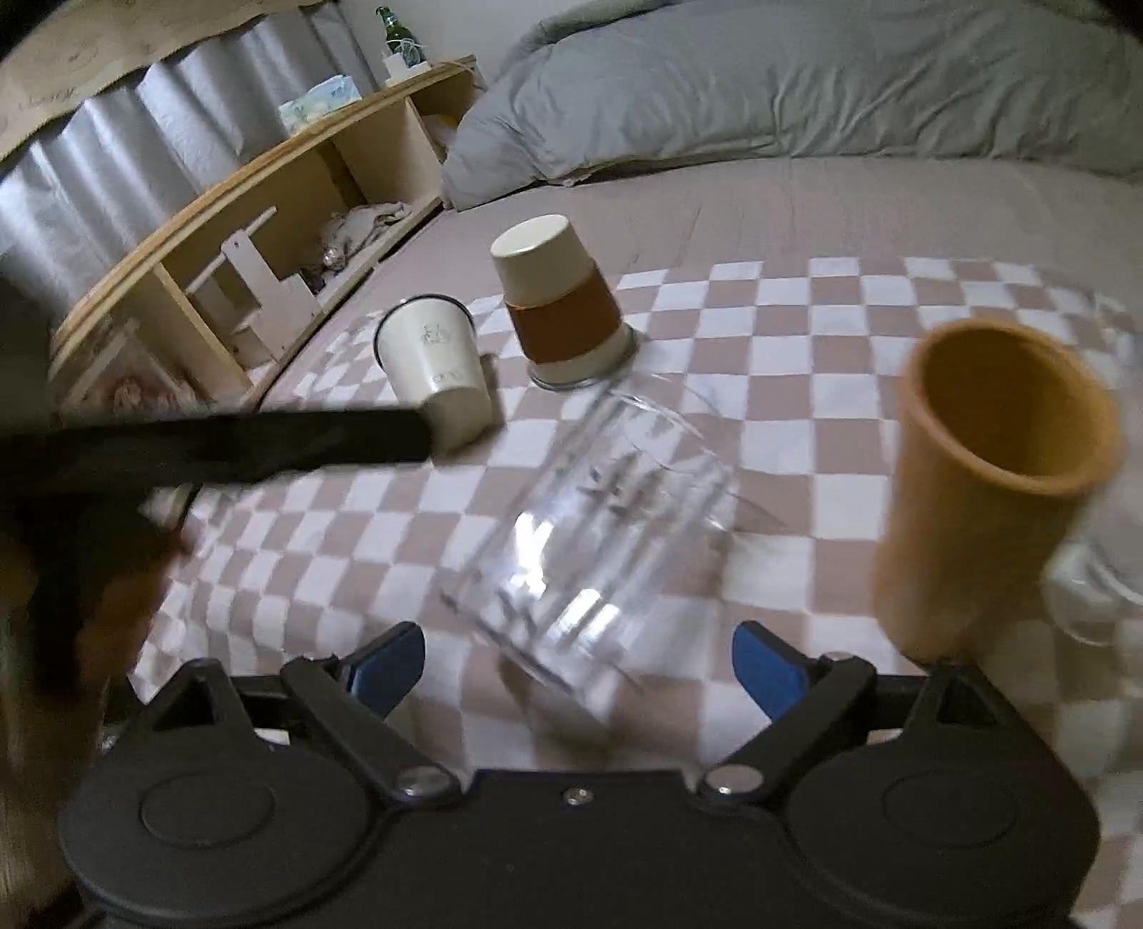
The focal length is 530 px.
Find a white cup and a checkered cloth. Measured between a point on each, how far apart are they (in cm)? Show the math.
White cup: at (426, 353), depth ≈ 34.2 cm
Checkered cloth: at (303, 566), depth ≈ 34.5 cm
Gap in the image plane ≈ 17.6 cm
Depth gap = 34.5 − 34.2 = 0.3 cm
Distance = √(gap in the image plane² + depth gap²) = √(17.6² + 0.3²) = 17.6 cm
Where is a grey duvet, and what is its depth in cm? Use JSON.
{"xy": [621, 85], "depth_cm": 74.3}
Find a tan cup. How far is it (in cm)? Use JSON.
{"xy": [1009, 430], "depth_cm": 13.8}
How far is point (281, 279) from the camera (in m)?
0.868
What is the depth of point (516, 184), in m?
0.904
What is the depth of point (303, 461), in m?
0.111
